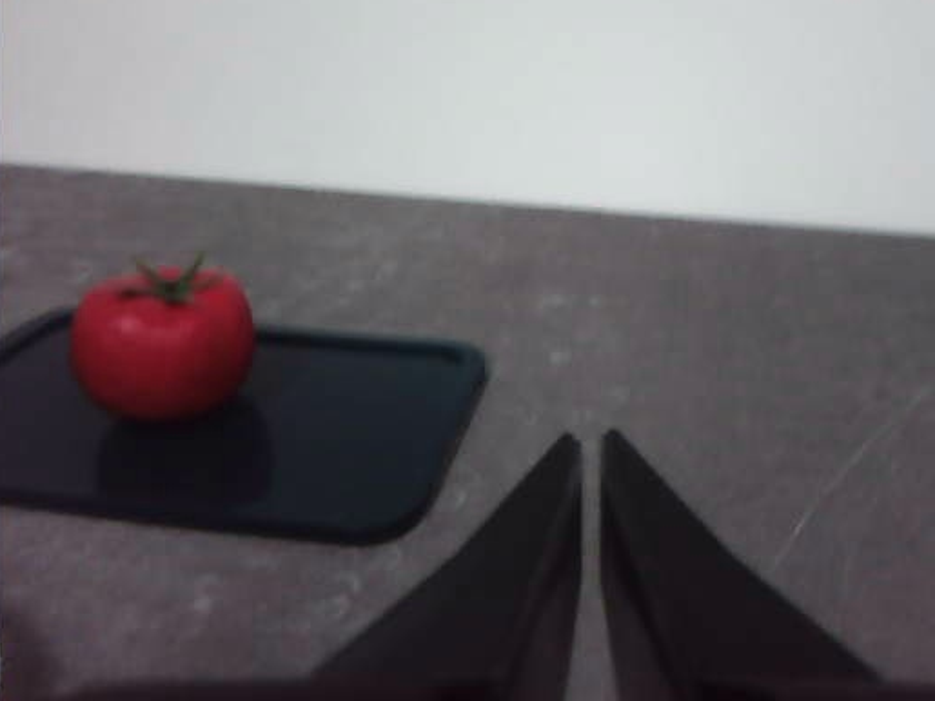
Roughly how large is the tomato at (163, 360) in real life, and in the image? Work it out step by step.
True size ≈ 7.3 cm
Edges: (153, 269), (171, 419)
Size in pixels = sqrt((171 - 153)^2 + (419 - 269)^2) = 151 px
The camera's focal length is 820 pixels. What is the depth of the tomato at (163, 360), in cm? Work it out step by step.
Distance = focal length * true size / size in pixels = 820 * 7.3 / 151 = 39.6 cm
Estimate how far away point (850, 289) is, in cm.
60.4
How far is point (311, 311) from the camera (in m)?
0.524
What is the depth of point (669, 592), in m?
0.078
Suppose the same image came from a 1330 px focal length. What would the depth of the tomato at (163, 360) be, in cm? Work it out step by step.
Distance = focal length * true size / size in pixels = 1330 * 7.3 / 151 = 64.3 cm
